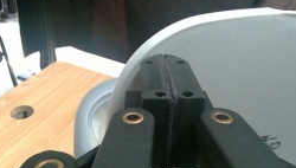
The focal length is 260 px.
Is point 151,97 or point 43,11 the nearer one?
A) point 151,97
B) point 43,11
A
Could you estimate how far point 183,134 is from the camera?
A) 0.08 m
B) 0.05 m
A
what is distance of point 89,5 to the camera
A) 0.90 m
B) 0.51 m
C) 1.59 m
C
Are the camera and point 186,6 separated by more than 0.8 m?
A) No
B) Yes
B
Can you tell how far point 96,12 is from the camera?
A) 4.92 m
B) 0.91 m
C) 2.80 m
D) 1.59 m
D
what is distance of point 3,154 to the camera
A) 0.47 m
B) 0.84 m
A
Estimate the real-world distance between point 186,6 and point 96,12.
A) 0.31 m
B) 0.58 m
B
